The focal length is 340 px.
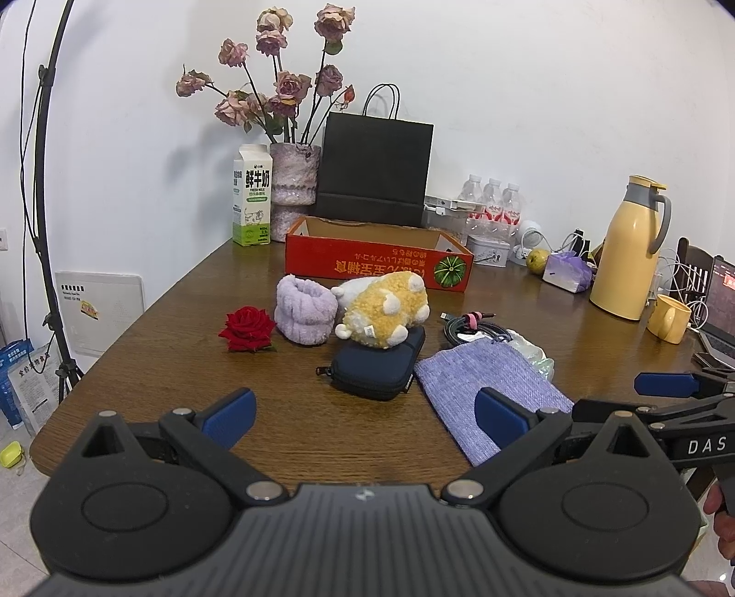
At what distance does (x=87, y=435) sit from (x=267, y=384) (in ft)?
0.780

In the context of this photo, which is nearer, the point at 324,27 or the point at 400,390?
the point at 400,390

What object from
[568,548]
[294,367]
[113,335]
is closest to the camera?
[568,548]

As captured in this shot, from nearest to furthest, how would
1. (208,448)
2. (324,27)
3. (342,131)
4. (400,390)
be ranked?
(208,448)
(400,390)
(324,27)
(342,131)

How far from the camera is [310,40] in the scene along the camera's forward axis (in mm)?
700

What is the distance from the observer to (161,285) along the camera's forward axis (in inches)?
36.61

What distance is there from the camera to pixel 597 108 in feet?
2.590

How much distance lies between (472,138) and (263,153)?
1.822ft

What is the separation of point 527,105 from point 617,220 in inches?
18.05

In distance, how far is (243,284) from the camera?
0.527 m

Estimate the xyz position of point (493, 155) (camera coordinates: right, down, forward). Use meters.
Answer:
(0.362, -0.426, 0.858)

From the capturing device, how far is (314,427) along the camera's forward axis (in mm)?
256

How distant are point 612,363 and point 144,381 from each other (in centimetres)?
58.7

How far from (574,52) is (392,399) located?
1176 mm

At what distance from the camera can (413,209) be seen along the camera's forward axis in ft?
2.595

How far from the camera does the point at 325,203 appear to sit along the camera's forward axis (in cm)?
78.0

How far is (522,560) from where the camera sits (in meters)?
0.039

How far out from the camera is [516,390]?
0.265 meters

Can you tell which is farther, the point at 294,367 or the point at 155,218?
the point at 155,218

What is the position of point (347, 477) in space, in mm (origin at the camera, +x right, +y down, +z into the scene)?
(-12, 117, 214)

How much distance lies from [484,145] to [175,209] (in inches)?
35.17

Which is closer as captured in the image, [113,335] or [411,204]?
[411,204]

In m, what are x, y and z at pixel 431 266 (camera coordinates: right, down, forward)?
(0.113, -0.069, 0.581)
